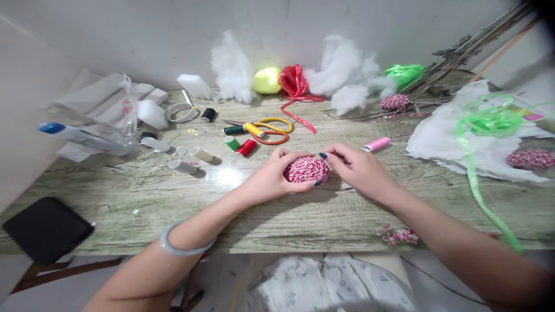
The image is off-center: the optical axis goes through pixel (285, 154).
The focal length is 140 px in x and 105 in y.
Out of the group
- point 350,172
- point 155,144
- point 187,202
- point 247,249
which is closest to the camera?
point 350,172

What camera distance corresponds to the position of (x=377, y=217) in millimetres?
233

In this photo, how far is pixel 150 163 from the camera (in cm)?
31.9

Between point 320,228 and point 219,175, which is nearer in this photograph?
point 320,228

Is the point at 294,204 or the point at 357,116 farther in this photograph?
the point at 357,116

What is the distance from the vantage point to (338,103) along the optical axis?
0.34 meters

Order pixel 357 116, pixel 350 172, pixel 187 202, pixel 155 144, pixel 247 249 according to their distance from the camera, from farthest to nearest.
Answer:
1. pixel 357 116
2. pixel 155 144
3. pixel 187 202
4. pixel 247 249
5. pixel 350 172

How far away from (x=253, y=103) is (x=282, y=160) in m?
0.30

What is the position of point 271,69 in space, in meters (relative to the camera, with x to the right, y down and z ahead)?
(-0.040, -0.325, 0.392)

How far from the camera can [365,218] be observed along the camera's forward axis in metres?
0.23

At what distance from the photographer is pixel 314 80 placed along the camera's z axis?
0.38 m

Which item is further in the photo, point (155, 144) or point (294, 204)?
point (155, 144)

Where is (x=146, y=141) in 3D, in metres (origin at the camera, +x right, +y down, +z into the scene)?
(-0.297, -0.038, 0.291)

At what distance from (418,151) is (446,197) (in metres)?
0.12

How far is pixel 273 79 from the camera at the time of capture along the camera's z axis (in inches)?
15.26

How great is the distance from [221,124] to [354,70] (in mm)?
385

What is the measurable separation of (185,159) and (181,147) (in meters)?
0.05

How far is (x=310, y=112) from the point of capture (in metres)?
0.38

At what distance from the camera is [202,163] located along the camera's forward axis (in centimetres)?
31.1

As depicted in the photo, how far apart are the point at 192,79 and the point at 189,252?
0.51 metres

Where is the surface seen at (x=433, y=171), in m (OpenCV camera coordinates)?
(0.296, 0.043, 0.271)

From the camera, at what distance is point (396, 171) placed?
0.28 meters

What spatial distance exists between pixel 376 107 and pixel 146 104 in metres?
0.62
